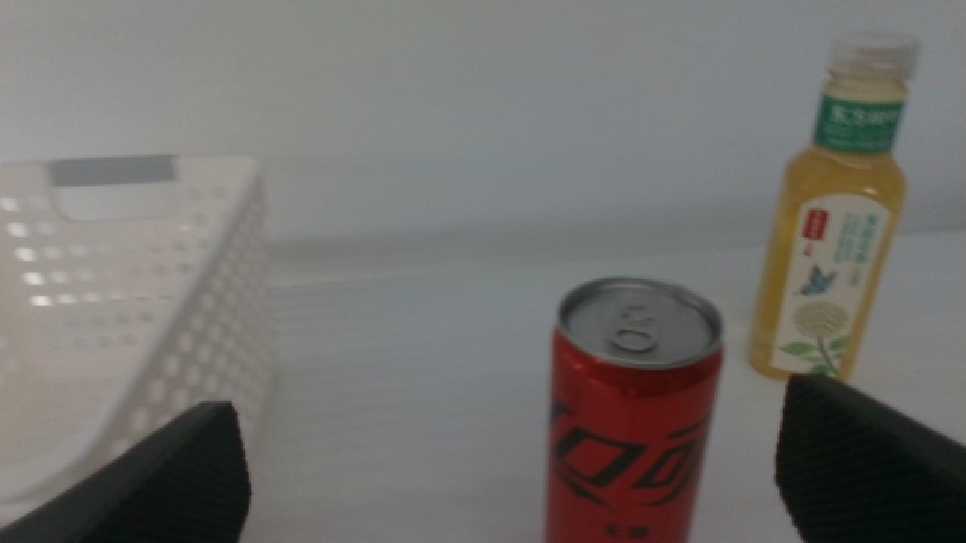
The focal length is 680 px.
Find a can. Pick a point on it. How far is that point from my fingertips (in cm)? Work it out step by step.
Where the fingertips would meet: pixel (511, 438), depth: about 11.9 cm
Can: pixel (634, 411), depth: about 21.1 cm
Ahead = object depth - fingertip depth = 21.1 - 11.9 = 9.2 cm
Right of the fingertips: about 4.1 cm
Down from the fingertips: about 1.4 cm
Straight-line distance = sqrt(ahead^2 + right^2 + down^2) = sqrt(9.2^2 + 4.1^2 + 1.4^2) = 10.2 cm
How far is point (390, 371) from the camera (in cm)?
44.5
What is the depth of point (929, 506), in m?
0.078
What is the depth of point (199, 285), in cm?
26.8
